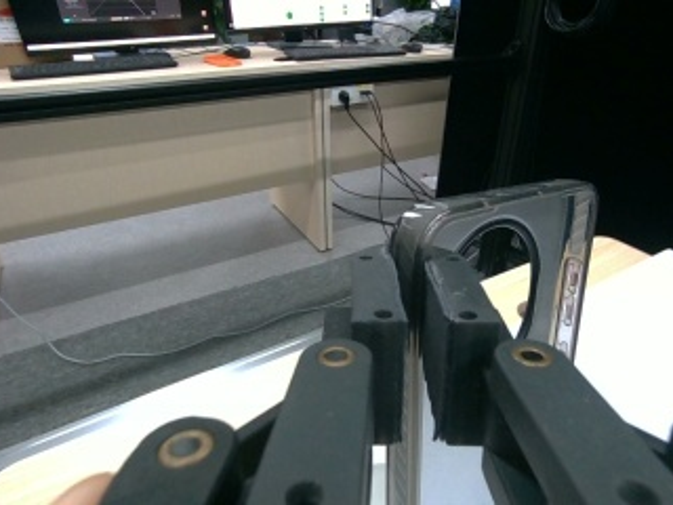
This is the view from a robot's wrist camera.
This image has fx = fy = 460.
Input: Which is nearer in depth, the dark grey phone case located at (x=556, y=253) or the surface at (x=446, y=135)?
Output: dark grey phone case located at (x=556, y=253)
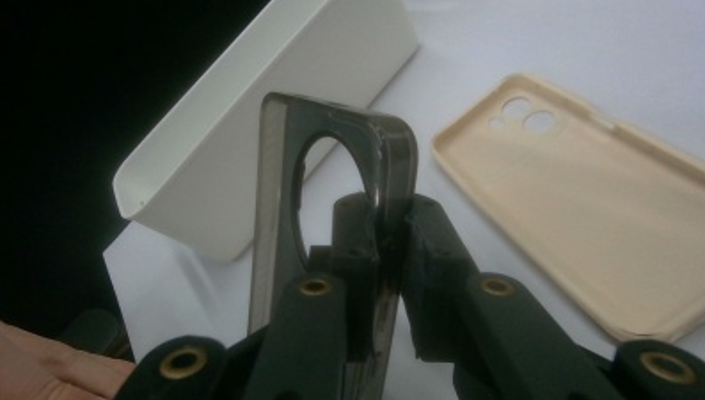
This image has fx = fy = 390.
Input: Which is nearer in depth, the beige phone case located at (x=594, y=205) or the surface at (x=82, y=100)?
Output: beige phone case located at (x=594, y=205)
